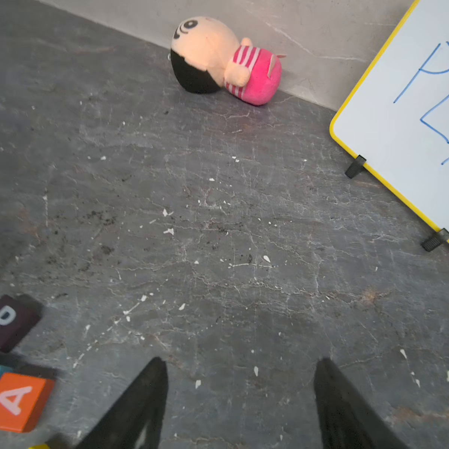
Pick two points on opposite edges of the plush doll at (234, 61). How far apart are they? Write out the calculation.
Physical size: about 16.8 cm
Edge pixels: (171, 49), (281, 71)
Size in pixels = sqrt((281 - 171)^2 + (71 - 49)^2) = 112 px
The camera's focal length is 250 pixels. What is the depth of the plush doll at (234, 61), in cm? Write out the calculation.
Distance from the camera = focal length * physical size / size in pixels = 250 * 16.8 / 112 = 37.5 cm
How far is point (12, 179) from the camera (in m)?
0.277
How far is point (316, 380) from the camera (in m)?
0.094
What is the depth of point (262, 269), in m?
0.271
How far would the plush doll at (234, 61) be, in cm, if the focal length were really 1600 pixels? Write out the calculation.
Distance from the camera = focal length * physical size / size in pixels = 1600 * 16.8 / 112 = 240.0 cm
